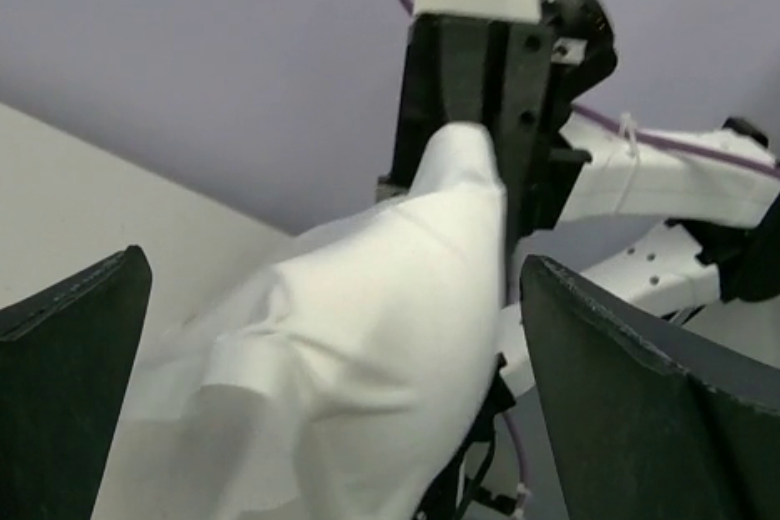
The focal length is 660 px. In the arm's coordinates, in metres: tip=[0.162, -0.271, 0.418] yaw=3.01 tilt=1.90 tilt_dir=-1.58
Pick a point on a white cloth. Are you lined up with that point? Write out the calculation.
White cloth: at (318, 397)
Where the gripper would land if lowered straight down: (245, 463)
Error right in the picture ≈ 0.016 m
Error up in the picture ≈ 0.018 m
Picture right, in the arm's axes = (cos(yaw), sin(yaw)) = (cos(3.01), sin(3.01)) = (-0.991, 0.131)
Picture up, in the arm's axes = (-sin(yaw), cos(yaw)) = (-0.131, -0.991)
Move = error right × picture right + error up × picture up = 0.016 × (-0.991, 0.131) + 0.018 × (-0.131, -0.991) = (-0.018, -0.016) m
Target = tip + move = (0.162, -0.271) + (-0.018, -0.016) = (0.144, -0.287) m
Distance to move = √((-0.018)² + (-0.016)²) = 0.024 m
Lined up (within 0.02 m)? 0.024 ≥ 0.02, so no
